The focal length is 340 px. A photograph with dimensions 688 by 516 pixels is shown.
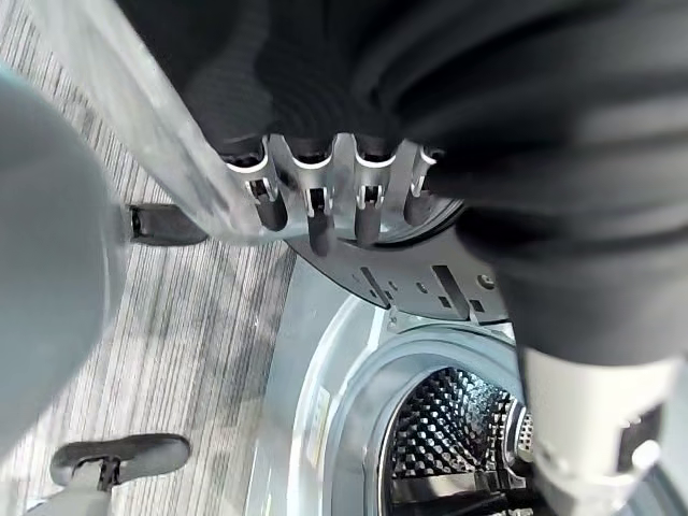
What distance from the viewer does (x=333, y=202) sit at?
0.508ft

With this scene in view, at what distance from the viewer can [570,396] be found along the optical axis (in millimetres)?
69

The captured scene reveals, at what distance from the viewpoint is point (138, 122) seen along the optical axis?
130mm

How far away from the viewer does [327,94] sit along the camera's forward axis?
0.228 feet

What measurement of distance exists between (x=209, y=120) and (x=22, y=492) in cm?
72.9

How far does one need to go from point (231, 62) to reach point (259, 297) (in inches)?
23.21

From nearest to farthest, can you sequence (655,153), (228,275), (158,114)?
1. (655,153)
2. (158,114)
3. (228,275)

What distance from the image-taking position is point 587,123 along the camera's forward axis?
45 mm

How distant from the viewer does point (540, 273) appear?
2.34 inches

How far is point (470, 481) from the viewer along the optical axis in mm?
673

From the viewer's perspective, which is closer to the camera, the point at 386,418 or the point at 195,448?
the point at 386,418

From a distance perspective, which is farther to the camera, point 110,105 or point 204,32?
point 110,105

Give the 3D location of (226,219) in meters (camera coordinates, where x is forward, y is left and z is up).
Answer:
(0.149, 0.056, 0.027)

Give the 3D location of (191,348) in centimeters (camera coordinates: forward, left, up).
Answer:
(58.6, 27.9, -12.1)

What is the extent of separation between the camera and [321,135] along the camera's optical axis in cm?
8.3

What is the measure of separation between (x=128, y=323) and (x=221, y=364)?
0.546ft

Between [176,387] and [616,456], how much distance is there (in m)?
0.642

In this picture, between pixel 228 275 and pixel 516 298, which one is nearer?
pixel 516 298

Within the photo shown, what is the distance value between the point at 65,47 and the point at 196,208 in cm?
6.9

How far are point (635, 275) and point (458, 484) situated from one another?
2.428 feet

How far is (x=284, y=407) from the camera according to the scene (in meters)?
0.524

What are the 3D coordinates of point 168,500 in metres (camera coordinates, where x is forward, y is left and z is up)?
(0.596, 0.326, -0.393)

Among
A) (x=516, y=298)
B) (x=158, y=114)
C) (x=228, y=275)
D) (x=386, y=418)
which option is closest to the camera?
(x=516, y=298)
